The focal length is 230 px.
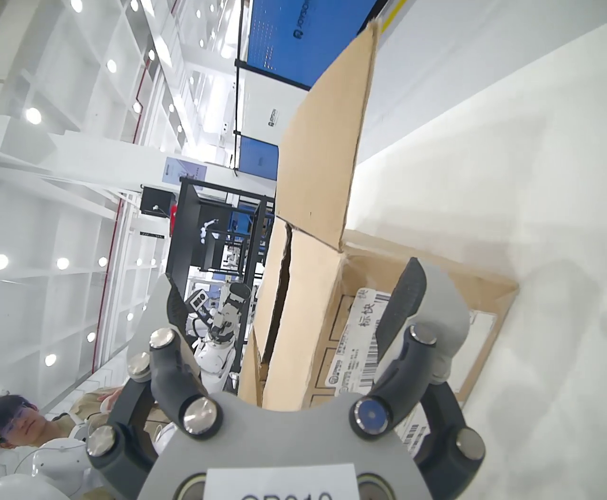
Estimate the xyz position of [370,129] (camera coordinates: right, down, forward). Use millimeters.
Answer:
(619, -968, 1769)

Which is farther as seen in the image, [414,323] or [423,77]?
[423,77]

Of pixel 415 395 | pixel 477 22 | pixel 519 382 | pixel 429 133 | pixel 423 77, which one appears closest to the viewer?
pixel 415 395

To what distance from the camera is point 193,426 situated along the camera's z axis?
0.196 ft

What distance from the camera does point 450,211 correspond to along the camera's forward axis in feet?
0.806

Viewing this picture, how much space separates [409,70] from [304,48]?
4.201 feet

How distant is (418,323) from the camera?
7.3 cm

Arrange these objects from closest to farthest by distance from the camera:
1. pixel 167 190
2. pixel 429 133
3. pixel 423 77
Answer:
pixel 429 133, pixel 423 77, pixel 167 190

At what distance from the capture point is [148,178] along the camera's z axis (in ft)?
11.865

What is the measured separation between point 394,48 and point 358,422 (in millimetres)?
2340

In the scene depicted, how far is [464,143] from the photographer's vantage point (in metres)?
0.238

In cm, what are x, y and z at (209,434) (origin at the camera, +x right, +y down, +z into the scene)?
(-2.2, 4.8, 6.0)

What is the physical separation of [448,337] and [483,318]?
5.75 inches

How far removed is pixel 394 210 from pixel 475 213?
5.28 inches

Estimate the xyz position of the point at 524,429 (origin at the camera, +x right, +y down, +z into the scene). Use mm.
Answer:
(170, 128, 149)

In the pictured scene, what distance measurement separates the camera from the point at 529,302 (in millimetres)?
162

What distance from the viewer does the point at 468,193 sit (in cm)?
22.6

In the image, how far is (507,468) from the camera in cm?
15.2

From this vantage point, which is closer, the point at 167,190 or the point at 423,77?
the point at 423,77

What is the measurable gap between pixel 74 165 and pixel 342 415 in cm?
493.7

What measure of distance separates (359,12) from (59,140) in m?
4.397

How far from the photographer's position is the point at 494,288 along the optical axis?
0.556 ft

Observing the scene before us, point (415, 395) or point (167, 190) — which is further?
point (167, 190)
